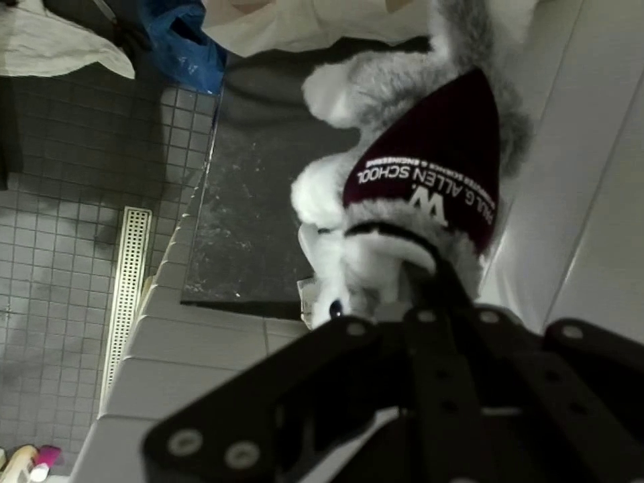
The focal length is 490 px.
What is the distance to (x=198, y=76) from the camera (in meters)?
1.222

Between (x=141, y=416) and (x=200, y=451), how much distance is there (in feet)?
0.986

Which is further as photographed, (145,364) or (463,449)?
(145,364)

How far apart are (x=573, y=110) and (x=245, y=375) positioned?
27.7 centimetres

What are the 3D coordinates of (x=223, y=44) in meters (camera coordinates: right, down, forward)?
(-0.062, -0.125, 0.314)

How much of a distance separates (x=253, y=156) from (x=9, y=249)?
1.168m

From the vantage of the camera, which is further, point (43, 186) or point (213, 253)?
point (43, 186)

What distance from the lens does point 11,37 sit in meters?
1.203

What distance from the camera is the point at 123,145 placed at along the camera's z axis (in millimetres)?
1312

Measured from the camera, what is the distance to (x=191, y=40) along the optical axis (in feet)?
3.484

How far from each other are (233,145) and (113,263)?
1.057 m

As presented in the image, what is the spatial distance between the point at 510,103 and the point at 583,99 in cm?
13.9

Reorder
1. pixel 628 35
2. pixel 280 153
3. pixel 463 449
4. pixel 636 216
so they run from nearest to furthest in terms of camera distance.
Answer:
pixel 463 449, pixel 636 216, pixel 628 35, pixel 280 153

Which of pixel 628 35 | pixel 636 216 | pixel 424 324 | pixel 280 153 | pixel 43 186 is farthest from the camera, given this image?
pixel 43 186

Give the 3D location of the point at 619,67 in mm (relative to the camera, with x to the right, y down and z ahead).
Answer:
(164, -96, 265)

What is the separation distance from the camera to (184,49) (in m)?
1.117

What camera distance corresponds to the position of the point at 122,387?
14.78 inches

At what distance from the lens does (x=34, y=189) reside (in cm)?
131.8

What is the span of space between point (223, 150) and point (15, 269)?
1170mm

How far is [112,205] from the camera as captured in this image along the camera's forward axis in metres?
1.352

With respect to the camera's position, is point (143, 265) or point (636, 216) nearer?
point (636, 216)

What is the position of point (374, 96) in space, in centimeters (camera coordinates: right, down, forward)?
(2.0, -5.4, 18.4)

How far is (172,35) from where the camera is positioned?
1043mm
